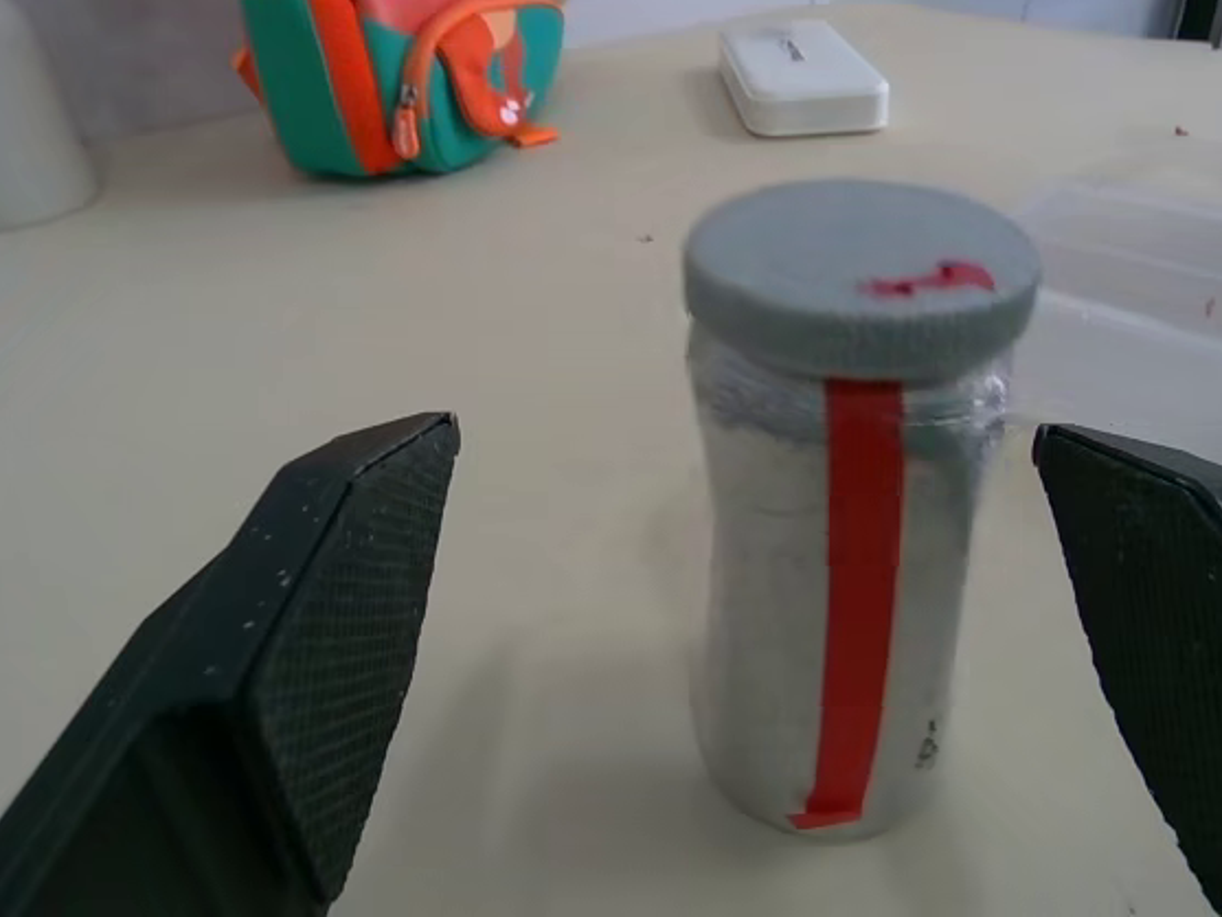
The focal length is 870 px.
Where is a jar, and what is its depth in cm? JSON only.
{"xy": [854, 613], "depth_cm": 12.5}
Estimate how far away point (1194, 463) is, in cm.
8.0
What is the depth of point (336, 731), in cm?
6.8
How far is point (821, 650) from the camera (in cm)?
13.0
